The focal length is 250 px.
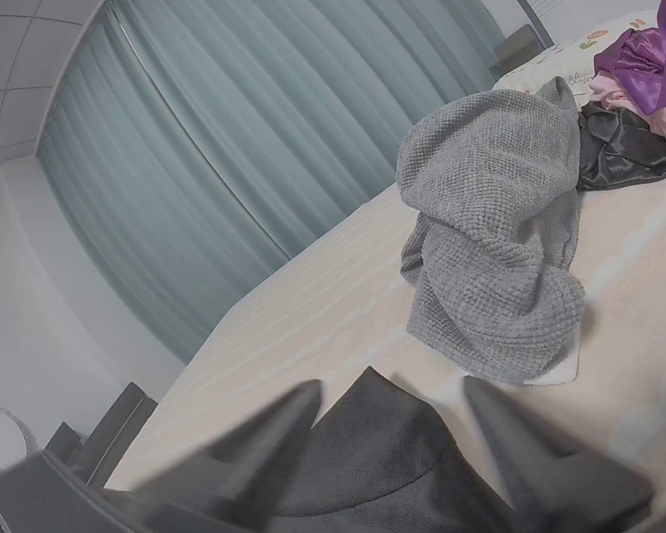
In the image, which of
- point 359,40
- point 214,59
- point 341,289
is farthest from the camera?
point 214,59

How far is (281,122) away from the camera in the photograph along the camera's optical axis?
47.76 inches

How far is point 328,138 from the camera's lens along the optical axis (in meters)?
1.212

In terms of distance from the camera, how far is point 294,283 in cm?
68.0

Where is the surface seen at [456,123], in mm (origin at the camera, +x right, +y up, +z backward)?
(93, 112, -164)

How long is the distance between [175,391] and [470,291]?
94.4cm

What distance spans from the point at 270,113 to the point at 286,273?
87.6 centimetres

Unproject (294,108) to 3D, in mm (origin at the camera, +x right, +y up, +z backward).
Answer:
(-225, 794, -1174)

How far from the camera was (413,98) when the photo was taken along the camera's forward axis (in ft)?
3.453

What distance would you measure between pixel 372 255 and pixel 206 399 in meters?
0.406

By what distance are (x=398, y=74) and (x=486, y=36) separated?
0.561 m

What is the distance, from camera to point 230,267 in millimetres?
1652

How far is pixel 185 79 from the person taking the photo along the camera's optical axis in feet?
3.856

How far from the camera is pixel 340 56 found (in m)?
1.022

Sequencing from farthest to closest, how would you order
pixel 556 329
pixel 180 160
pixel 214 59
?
1. pixel 180 160
2. pixel 214 59
3. pixel 556 329

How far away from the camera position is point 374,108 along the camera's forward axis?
1.109 meters

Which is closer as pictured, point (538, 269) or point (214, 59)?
point (538, 269)

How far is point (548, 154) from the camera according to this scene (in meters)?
0.134

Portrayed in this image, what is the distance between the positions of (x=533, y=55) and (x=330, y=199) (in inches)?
48.23

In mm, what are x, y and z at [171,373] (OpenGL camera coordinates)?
(-1508, -966, -2097)

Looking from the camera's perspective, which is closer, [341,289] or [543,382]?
[543,382]

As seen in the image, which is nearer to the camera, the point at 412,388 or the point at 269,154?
the point at 412,388

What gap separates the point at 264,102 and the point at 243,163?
349 millimetres
